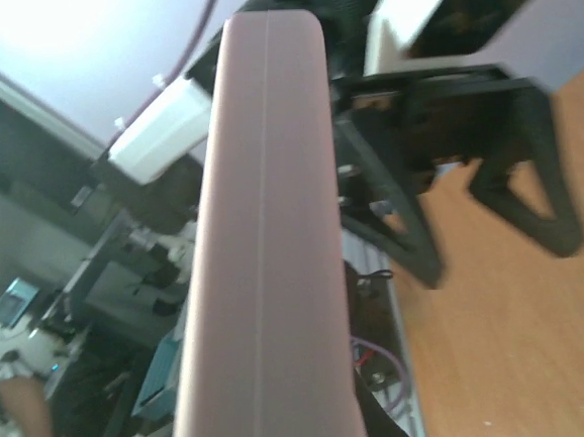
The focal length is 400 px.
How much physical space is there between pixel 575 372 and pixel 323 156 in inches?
17.43

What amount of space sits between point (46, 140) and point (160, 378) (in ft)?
2.59

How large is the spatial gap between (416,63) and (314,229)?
16.2 cm

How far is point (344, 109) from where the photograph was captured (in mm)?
190

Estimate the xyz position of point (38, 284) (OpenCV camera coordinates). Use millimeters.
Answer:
(-2048, 531, 3131)

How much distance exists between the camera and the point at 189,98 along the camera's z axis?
1.008 ft

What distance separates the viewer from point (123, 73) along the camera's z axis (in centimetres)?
70.3

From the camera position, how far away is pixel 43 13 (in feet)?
2.11

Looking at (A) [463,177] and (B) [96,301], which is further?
(B) [96,301]

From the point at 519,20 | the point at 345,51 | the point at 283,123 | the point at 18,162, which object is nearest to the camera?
the point at 283,123

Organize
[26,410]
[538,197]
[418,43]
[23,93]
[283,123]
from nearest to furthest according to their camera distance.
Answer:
[283,123] → [418,43] → [538,197] → [23,93] → [26,410]

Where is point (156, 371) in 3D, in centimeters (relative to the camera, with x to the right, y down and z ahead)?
(-44.2, 49.9, 127.4)

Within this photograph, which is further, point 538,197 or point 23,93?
point 23,93

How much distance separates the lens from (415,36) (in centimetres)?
16.6

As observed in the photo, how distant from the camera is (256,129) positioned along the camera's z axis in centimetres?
7.2

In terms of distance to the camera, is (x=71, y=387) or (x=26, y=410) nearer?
(x=26, y=410)

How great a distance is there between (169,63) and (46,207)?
9.154ft

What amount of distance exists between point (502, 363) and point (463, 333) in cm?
6.7

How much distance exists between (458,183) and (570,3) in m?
0.32

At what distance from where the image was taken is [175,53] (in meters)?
0.68

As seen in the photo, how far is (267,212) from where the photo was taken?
0.06 m

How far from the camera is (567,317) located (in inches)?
16.56

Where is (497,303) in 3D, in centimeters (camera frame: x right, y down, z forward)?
(25.3, 10.4, 49.3)
